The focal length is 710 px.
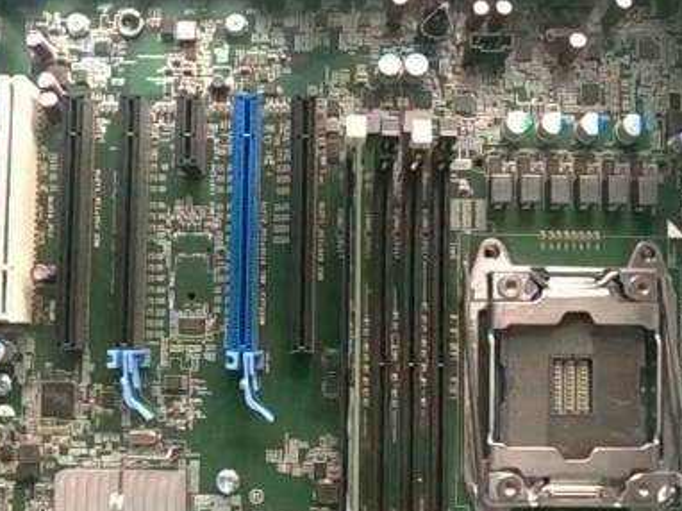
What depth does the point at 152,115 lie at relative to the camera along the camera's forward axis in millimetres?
261

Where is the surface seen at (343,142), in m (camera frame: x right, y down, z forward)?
(0.001, -0.041, 0.261)

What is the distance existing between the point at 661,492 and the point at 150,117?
22.6cm

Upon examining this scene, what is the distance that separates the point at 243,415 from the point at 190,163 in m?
0.091

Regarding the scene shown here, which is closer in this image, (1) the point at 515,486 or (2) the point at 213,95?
(1) the point at 515,486

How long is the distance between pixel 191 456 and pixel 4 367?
7.5 centimetres

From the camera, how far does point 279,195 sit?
0.258m

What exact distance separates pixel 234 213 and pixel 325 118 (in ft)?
0.161

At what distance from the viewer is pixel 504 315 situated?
0.806 feet

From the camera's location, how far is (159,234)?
0.837ft

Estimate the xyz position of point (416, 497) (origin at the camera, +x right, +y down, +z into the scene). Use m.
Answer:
(0.026, 0.085, 0.240)

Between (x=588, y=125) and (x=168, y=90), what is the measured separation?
0.497 feet

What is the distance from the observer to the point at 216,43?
0.870 feet

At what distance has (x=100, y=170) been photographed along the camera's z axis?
0.844ft

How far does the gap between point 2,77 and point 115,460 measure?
5.50 inches

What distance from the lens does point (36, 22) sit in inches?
10.42

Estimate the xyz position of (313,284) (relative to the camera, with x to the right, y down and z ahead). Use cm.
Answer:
(-1.0, 1.1, 25.0)

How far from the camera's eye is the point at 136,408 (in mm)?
230

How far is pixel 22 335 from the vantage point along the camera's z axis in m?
0.249
